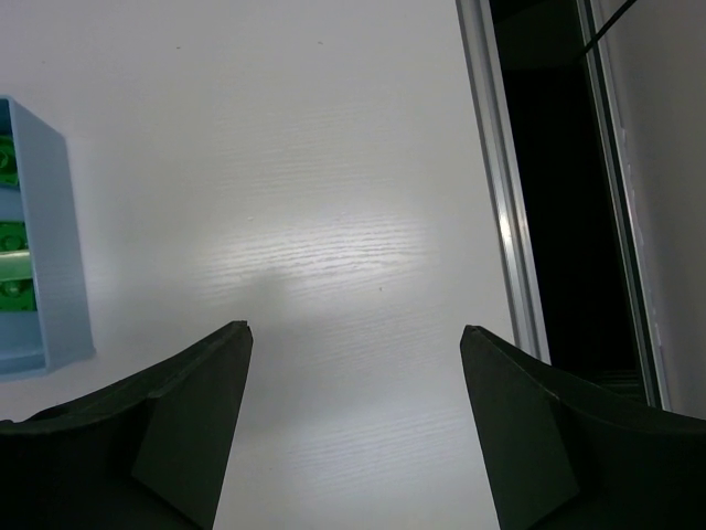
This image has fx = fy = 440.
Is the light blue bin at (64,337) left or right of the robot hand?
left

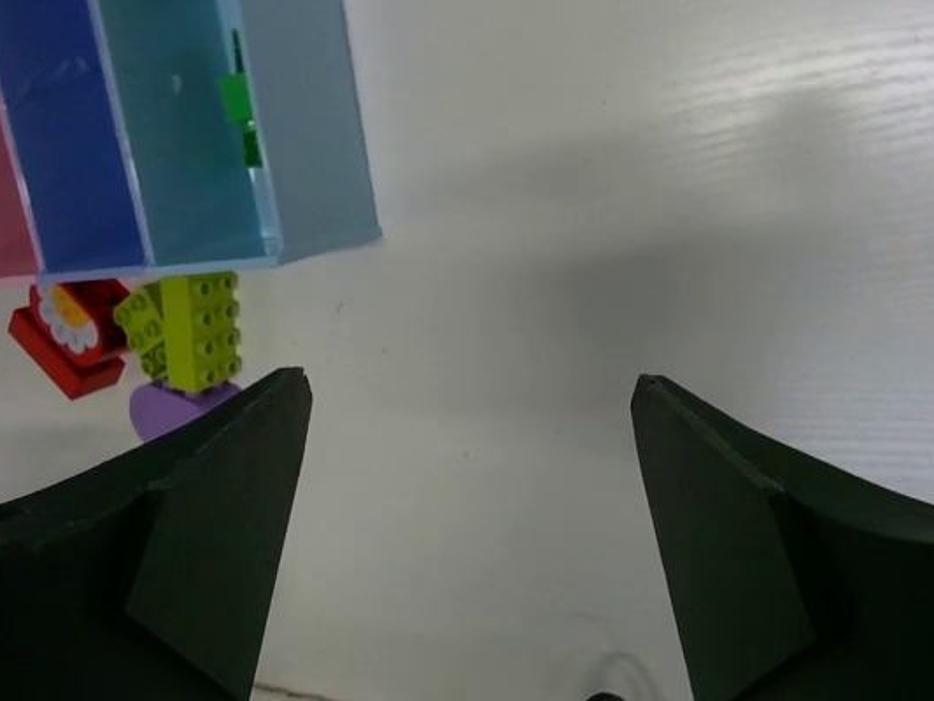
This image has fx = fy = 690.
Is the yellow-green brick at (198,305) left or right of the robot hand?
left

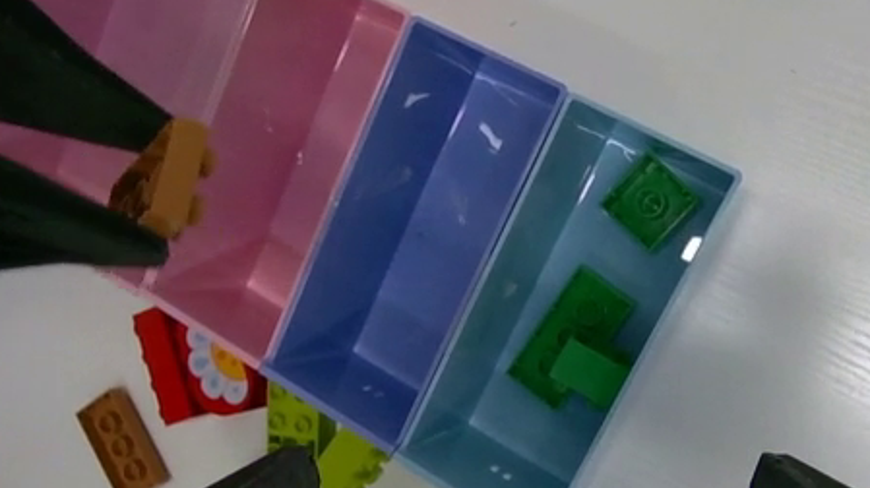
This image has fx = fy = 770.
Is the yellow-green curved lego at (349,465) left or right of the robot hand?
left

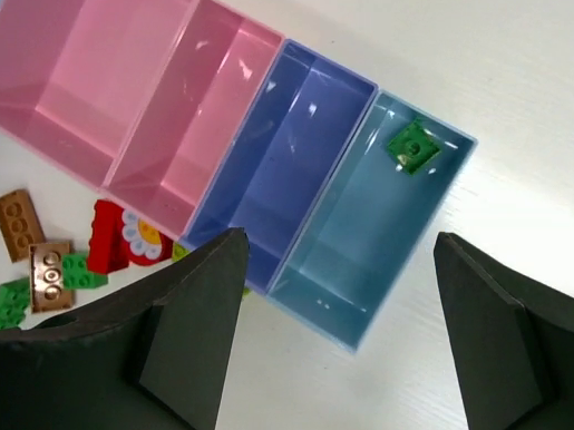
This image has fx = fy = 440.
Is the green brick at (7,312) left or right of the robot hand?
left

